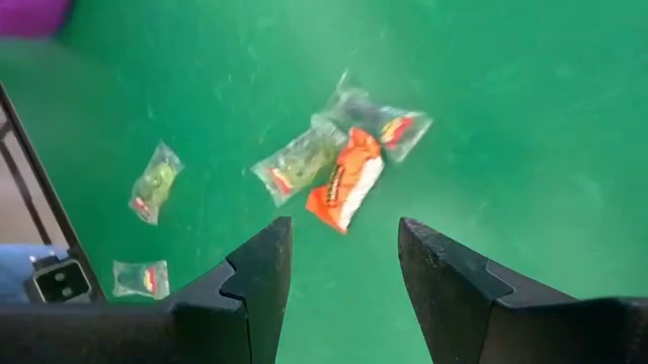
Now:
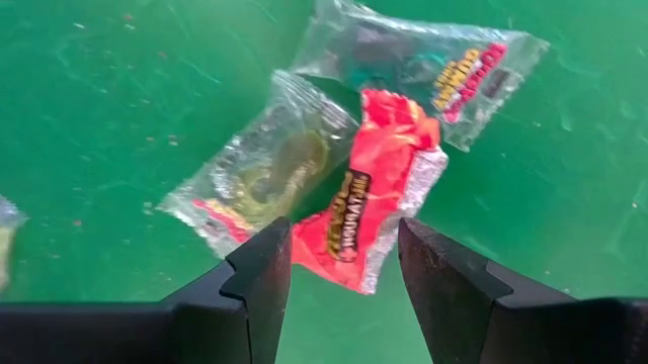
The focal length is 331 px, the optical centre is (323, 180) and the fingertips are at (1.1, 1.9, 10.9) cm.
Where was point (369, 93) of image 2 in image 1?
[353, 130]
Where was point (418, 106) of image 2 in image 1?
[373, 139]
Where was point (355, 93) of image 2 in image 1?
[349, 129]
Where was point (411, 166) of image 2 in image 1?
[364, 165]
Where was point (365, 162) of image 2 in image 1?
[344, 161]
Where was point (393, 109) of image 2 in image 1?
[362, 139]
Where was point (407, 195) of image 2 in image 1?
[361, 179]
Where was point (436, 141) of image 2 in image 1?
[376, 155]
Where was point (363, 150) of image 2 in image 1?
[345, 155]
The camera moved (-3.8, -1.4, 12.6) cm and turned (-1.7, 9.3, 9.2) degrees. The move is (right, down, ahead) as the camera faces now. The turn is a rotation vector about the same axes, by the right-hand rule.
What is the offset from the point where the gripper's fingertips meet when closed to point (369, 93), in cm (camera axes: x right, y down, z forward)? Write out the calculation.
Match in image 1: (353, 130)
Lens distortion: small
Without the rotation = (353, 130) rotated by (1.7, -9.3, -9.2) degrees = (290, 120)
Shift in x = 290 - 369 = -79 px
Pixels from centre = 290 - 323 = -33 px
Depth = (focal length * move right - pixels from centre * move ahead) / shift = (331 * (-3.8) - (-33) * 12.6) / (-79) = (-1257.8 - (-415.8)) / (-79) = -842 / (-79) = 10.7 cm
Right of the camera = (x - centre x) * depth / focal length = (369 - 323) * 10.7 / 331 = 1.5 cm
Down from the camera = (y - centre y) * depth / focal length = (93 - 180) * 10.7 / 331 = -2.8 cm
Offset = (right, down, depth) - fingertips = (1.5, -2.8, 10.7) - (1.1, 1.9, 10.9) = (0.4, -4.7, -0.2) cm
Between the fingers? no
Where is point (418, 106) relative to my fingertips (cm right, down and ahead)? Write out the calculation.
Match in image 1: (373, 139)
Lens distortion: small
Without the rotation = (373, 139) rotated by (1.7, -9.3, -9.2) degrees = (311, 126)
Shift in x = 311 - 418 = -107 px
Pixels from centre = 311 - 323 = -12 px
Depth = (focal length * move right - pixels from centre * move ahead) / shift = (331 * (-3.8) - (-12) * 12.6) / (-107) = (-1257.8 - (-151.2)) / (-107) = -1106.6 / (-107) = 10.3 cm
Right of the camera = (x - centre x) * depth / focal length = (418 - 323) * 10.3 / 331 = 3.0 cm
Down from the camera = (y - centre y) * depth / focal length = (106 - 180) * 10.3 / 331 = -2.3 cm
Offset = (right, down, depth) - fingertips = (3.0, -2.3, 10.3) - (1.1, 1.9, 10.9) = (1.9, -4.2, -0.6) cm
Between the fingers? no
